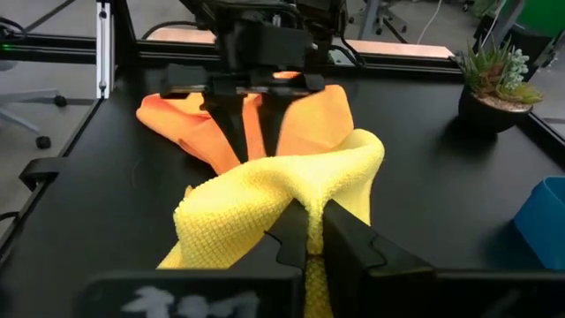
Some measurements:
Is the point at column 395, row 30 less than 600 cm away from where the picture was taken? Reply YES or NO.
YES
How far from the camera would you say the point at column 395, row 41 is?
284.1 cm
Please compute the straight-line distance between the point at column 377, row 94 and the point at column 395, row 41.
272.0 cm
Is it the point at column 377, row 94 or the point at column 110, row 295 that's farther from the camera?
the point at column 377, row 94
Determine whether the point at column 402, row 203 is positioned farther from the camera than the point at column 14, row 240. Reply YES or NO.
YES
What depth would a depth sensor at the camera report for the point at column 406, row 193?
36.7 cm
